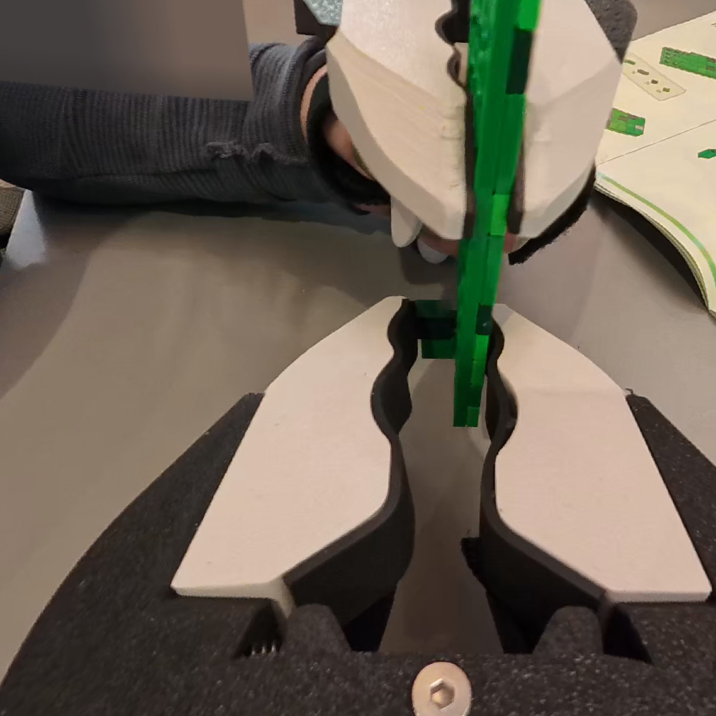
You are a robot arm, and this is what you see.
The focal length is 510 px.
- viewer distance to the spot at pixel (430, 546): 0.158 meters
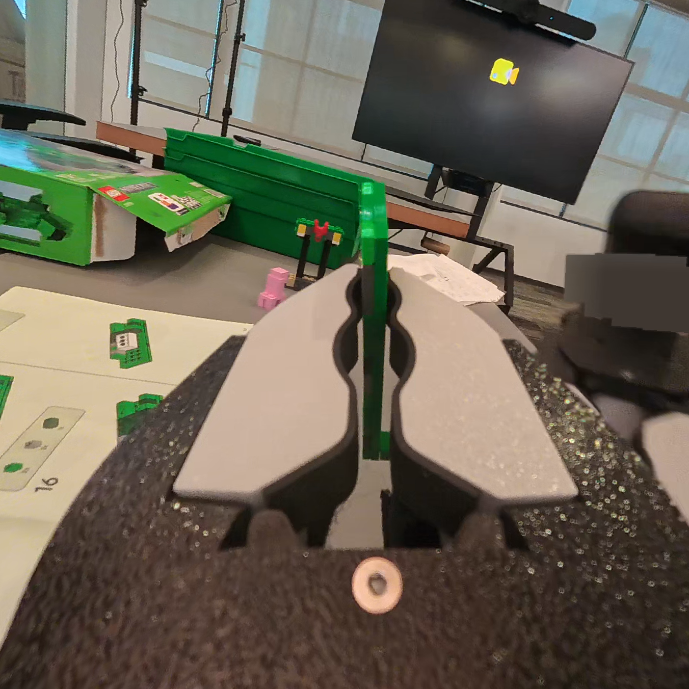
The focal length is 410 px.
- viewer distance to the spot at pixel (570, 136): 2.601 meters
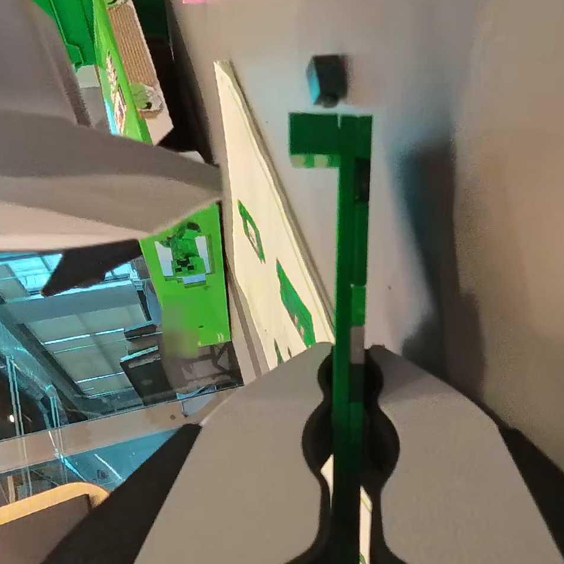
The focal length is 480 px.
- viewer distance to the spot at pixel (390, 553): 0.062 meters
